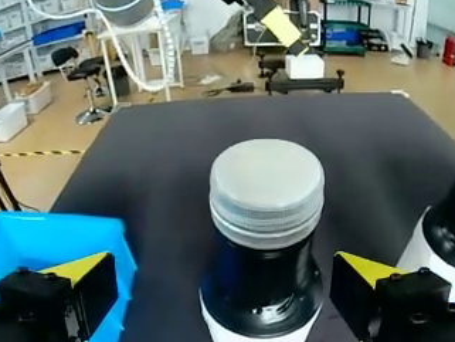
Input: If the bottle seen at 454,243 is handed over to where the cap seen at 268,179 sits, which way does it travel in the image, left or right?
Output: Left
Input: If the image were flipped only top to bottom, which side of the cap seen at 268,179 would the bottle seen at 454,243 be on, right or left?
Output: Right
